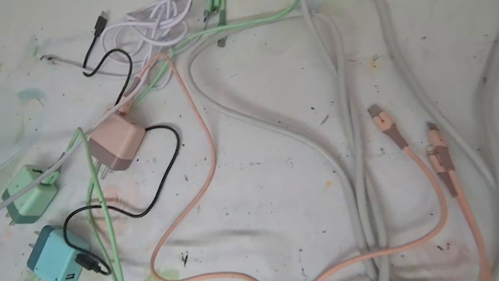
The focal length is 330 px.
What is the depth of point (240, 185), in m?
0.294
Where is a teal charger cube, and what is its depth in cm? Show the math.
Pixel: (52, 262)
Opposite edges: (33, 246), (81, 269)
Size in pixels = √((81 − 33)² + (269 − 246)²) = 53 px
Actual size ≈ 5.0 cm
Distance from the camera = focal length × actual size ÷ size in pixels = 330 × 5.0 ÷ 53 = 31.1 cm
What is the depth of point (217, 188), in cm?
30.1
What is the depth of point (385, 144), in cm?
26.1
